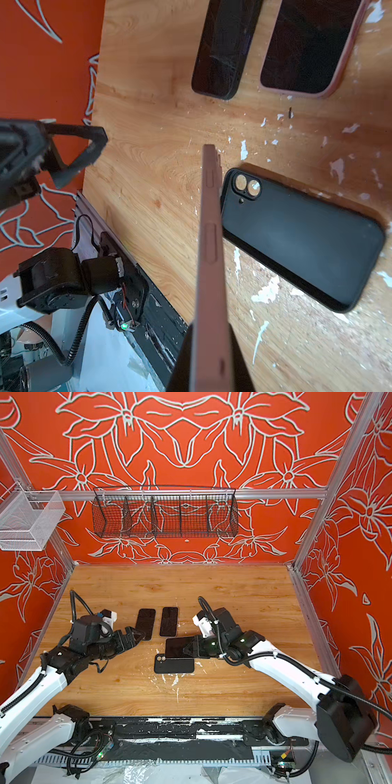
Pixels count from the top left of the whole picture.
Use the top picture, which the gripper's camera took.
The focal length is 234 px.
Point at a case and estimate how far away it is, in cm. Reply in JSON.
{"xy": [299, 238], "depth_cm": 20.8}
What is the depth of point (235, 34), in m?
0.25
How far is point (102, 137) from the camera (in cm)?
24.0
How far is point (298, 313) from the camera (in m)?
0.21
